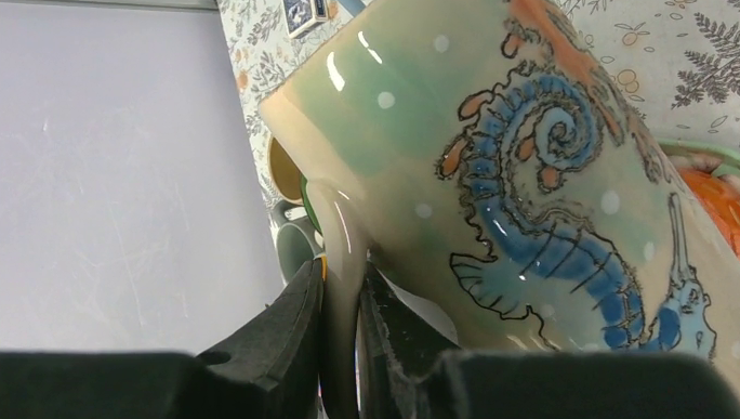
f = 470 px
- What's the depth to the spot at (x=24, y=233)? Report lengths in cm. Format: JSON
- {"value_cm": 58.4}
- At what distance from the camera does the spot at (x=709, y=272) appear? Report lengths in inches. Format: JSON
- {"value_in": 4.9}
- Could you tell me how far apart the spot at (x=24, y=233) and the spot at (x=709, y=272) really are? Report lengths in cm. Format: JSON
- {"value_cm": 71.1}
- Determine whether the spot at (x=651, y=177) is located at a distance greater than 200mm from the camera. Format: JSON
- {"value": false}
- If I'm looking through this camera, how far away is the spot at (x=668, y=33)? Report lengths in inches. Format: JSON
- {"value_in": 11.7}
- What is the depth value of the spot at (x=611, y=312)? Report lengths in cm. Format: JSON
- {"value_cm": 11.6}
